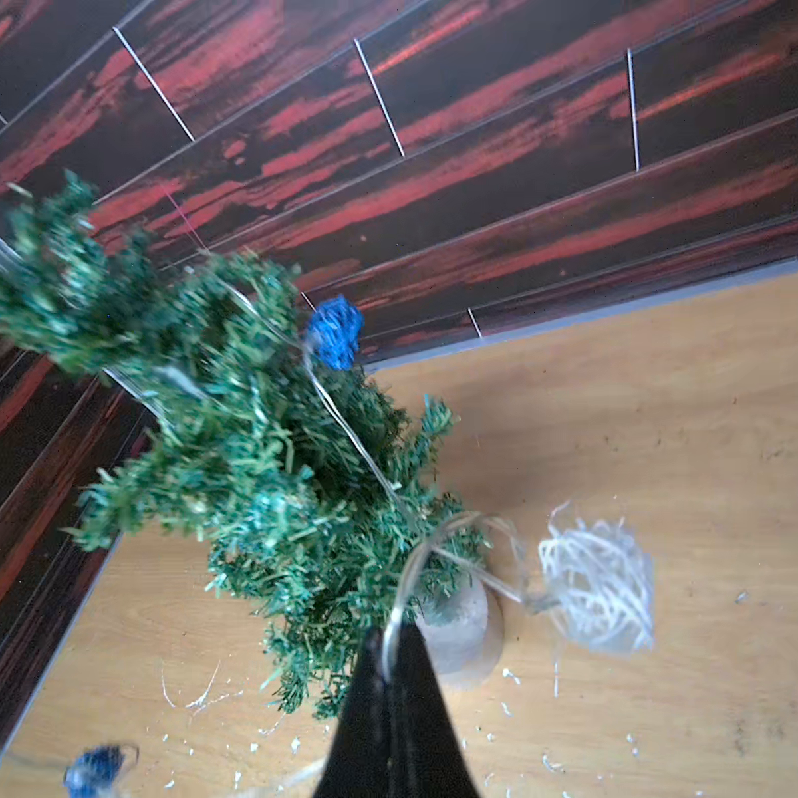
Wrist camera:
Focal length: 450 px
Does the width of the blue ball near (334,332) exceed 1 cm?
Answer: Yep
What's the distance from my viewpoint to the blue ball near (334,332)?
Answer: 0.203 m
